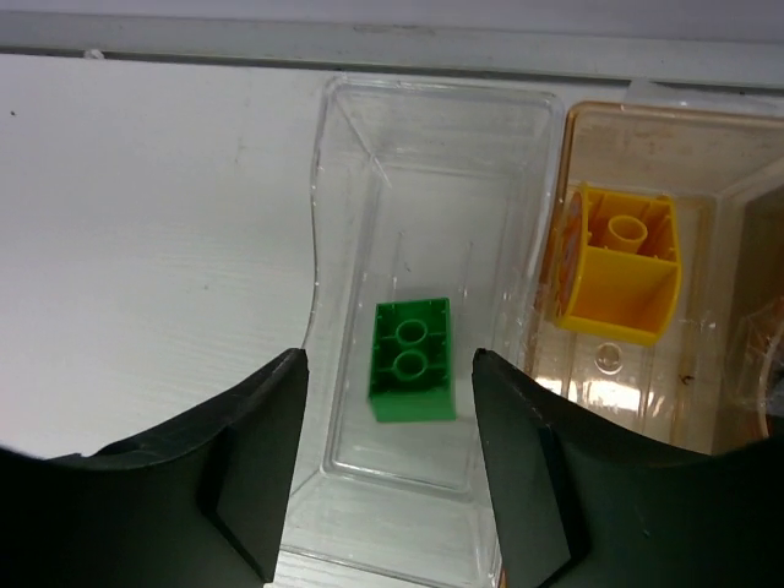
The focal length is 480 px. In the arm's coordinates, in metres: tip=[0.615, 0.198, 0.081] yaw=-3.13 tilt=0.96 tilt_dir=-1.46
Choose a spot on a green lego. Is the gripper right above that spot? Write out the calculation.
Green lego: pixel (412, 337)
Going straight down, the gripper lands at: (402, 355)
Gap right in the image ≈ 0.003 m
Gap up in the image ≈ 0.007 m
Image right, in the arm's axes = (cos(yaw), sin(yaw)) = (cos(-3.13), sin(-3.13)) = (-1.000, -0.012)
Image up, in the arm's axes = (-sin(yaw), cos(yaw)) = (0.012, -1.000)
Move = gap right · image right + gap up · image up = 0.003 · (-1.000, -0.012) + 0.007 · (0.012, -1.000) = (-0.003, -0.007) m
New position = tip + move = (0.615, 0.198) + (-0.003, -0.007) = (0.612, 0.191) m
Distance to move = √((-0.003)² + (-0.007)²) = 0.008 m
Lined up (within 0.02 m)? 0.008 < 0.02, so yes
